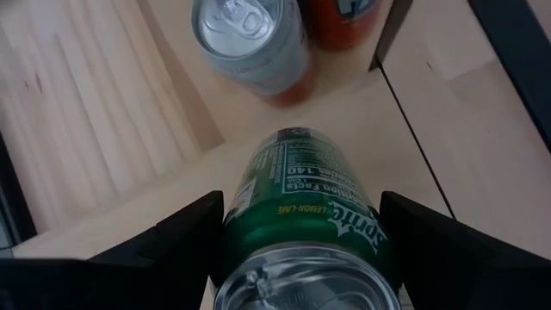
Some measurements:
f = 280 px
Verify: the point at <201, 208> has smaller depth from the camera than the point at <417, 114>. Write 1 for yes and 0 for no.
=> 1
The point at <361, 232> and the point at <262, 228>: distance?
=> 2.8 cm.
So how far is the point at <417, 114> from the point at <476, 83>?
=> 5.2 cm.
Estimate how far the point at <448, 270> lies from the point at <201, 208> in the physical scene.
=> 6.9 cm.
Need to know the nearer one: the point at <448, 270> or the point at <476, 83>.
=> The point at <448, 270>.
